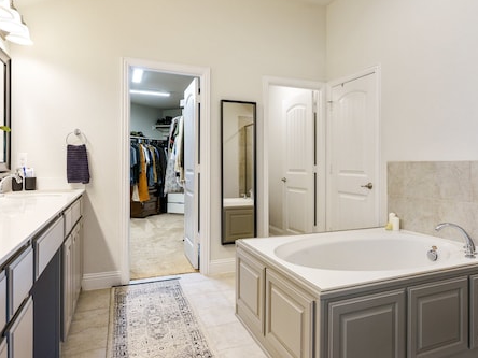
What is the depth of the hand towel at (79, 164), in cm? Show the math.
Edge pixels: (78, 144), (78, 183)
True size: about 33.0 cm
Size in the image = 183 - 144 = 39 px
Focal length: about 330 px
Distance = focal length * true size / size in the image = 330 * 33.0 / 39 = 279.2 cm
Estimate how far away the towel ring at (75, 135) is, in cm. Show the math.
Edge pixels: (65, 138), (86, 138)
True size: about 18.9 cm
Size in the image = 86 - 65 = 21 px
Distance = focal length * true size / size in the image = 330 * 18.9 / 21 = 297.0 cm
